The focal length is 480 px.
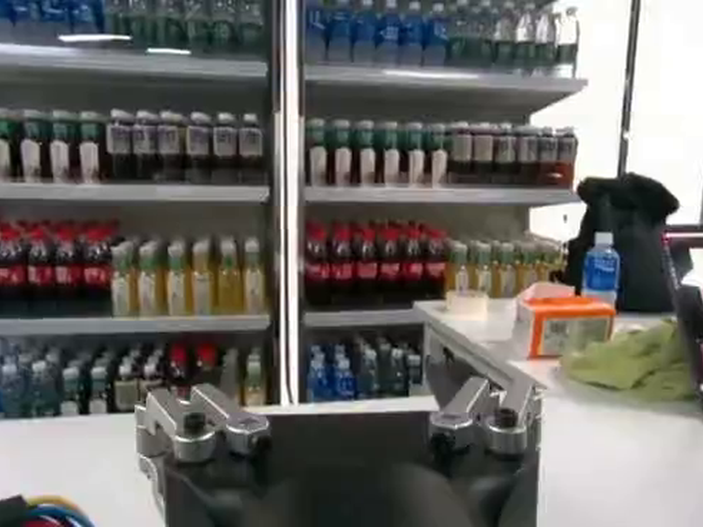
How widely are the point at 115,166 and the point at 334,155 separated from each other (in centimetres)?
60.6

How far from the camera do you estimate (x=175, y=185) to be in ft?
4.18

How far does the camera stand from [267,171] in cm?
133.8

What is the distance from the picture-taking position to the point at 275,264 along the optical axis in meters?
1.21

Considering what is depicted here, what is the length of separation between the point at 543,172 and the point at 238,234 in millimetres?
1018

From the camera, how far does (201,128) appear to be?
50.53 inches

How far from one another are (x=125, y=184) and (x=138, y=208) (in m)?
0.30

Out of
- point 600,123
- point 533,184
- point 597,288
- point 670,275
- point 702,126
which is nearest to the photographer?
point 670,275

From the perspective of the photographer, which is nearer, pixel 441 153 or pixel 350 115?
pixel 441 153

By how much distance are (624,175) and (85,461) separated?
1.42 meters

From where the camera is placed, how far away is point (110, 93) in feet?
4.72

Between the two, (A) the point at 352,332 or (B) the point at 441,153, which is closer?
(B) the point at 441,153

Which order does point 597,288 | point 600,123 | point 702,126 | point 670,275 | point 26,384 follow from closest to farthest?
point 670,275 → point 597,288 → point 26,384 → point 600,123 → point 702,126

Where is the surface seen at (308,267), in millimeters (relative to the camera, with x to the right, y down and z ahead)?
(-125, 11, 1350)

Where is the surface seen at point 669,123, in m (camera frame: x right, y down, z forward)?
(1.424, -0.625, 2.208)

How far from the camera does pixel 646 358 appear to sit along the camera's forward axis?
688 mm

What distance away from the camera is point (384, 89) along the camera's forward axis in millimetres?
1457

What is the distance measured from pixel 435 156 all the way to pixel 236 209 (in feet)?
2.28

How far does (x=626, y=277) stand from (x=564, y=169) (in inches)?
16.90

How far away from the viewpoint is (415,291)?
56.75 inches

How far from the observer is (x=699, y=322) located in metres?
0.65

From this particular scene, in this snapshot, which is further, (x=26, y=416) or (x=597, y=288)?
(x=26, y=416)

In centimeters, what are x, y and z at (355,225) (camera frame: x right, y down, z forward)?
(1.1, -12.1, 153.1)
